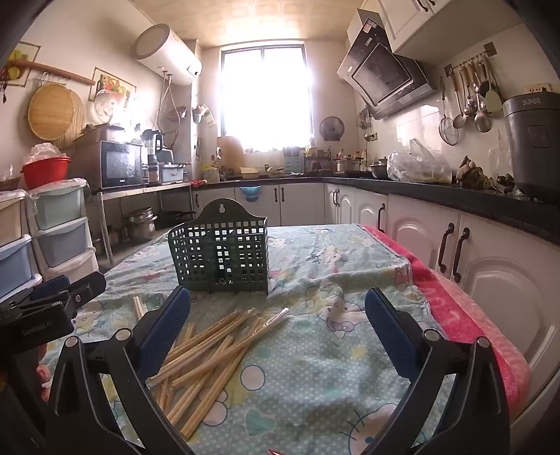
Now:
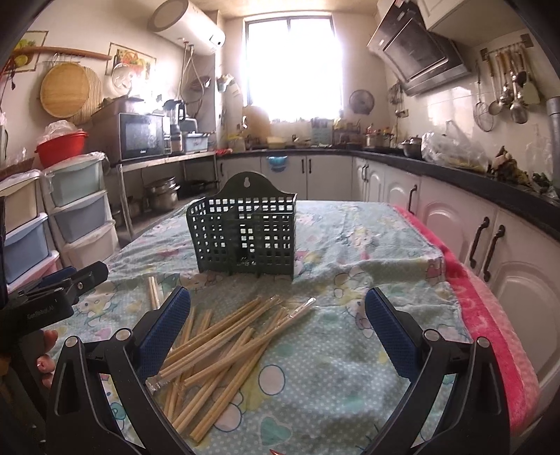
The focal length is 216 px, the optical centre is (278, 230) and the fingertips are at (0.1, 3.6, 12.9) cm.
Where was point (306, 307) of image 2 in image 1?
[280, 316]
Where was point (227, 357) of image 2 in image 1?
[211, 360]
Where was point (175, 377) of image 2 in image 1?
[164, 379]
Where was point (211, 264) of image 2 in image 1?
[191, 284]
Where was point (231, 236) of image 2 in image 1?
[209, 257]
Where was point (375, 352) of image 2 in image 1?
[348, 349]
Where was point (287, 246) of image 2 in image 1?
[261, 264]
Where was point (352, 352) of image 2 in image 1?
[326, 350]
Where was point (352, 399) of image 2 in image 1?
[330, 389]
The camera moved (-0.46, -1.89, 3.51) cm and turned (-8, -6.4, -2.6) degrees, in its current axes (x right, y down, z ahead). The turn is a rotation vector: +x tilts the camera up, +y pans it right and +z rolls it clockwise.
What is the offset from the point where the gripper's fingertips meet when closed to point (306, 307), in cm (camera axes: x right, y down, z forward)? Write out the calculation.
Match in image 1: (280, 316)
Lens distortion: small
With the camera's turn undone = (280, 316) rotated by (8, 6.4, 2.6) degrees = (301, 284)
Disparity in y = 284 - 307 = -23 px
Pixels from centre = 284 - 230 = 54 px
Depth = (focal length · move down - pixels from centre · move ahead) / disparity = (216 · (-1.89) - 54 · 3.51) / (-23) = (-408.24 - 189.54) / (-23) = -597.78 / (-23) = 26.0 cm
Right of the camera ≈ 3.6 cm
Down from the camera ≈ 9.8 cm
From the fingertips = (right, down, depth) - fingertips = (3.6, 9.8, 26.0) - (0.1, 3.6, 12.9) = (3.5, 6.2, 13.1) cm
Between the fingers? no
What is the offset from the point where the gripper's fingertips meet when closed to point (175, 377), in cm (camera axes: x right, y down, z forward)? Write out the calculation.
Match in image 1: (164, 379)
Lens distortion: significant, but it mostly cancels in the depth
With the camera's turn undone = (164, 379) rotated by (8, 6.4, 2.6) degrees = (195, 328)
Disparity in y = 328 - 377 = -49 px
Pixels from centre = 328 - 230 = 98 px
Depth = (focal length · move down - pixels from centre · move ahead) / disparity = (216 · (-1.89) - 98 · 3.51) / (-49) = (-408.24 - 343.98) / (-49) = -752.22 / (-49) = 15.4 cm
Right of the camera ≈ -9.9 cm
Down from the camera ≈ 14.2 cm
From the fingertips = (right, down, depth) - fingertips = (-9.9, 14.2, 15.4) - (0.1, 3.6, 12.9) = (-10.0, 10.6, 2.5) cm
Between the fingers? no
